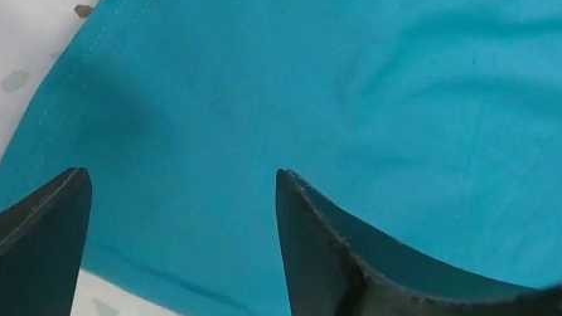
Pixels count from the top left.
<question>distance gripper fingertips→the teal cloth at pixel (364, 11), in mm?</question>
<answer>129 mm</answer>
